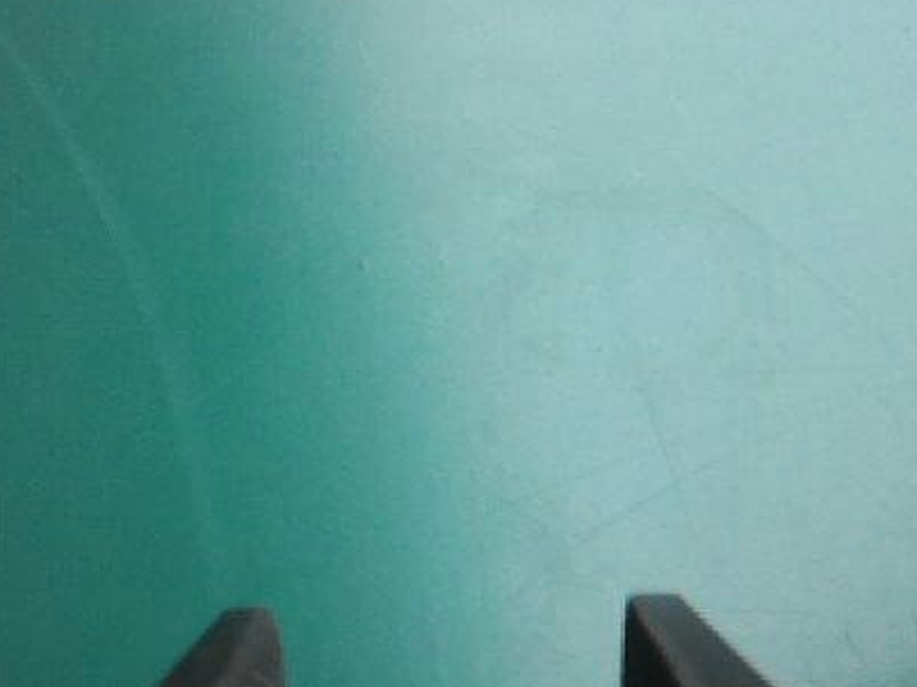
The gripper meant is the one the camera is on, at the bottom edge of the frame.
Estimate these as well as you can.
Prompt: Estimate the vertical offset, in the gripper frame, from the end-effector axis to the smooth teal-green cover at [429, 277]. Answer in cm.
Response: Down: 4 centimetres.

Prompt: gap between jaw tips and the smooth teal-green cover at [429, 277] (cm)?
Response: About 30 centimetres.

